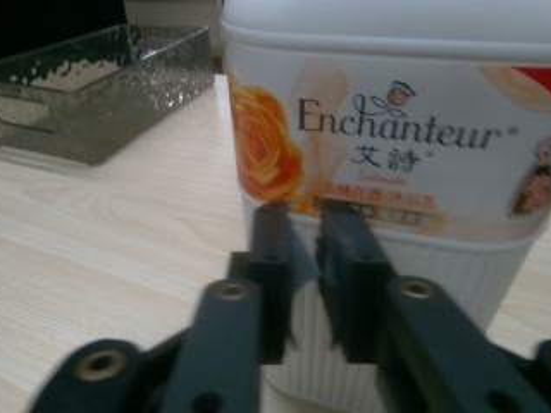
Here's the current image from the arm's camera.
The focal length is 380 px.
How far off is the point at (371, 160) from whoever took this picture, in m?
Roughly 0.100 m.
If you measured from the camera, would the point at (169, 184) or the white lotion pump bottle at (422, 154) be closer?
The white lotion pump bottle at (422, 154) is closest.
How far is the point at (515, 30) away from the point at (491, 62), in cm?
Roughly 0.6 cm.
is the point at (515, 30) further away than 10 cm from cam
No
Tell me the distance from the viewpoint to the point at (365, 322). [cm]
The camera is 7.7 cm from the point at (365, 322).
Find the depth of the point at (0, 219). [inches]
Its depth is about 11.8 in.
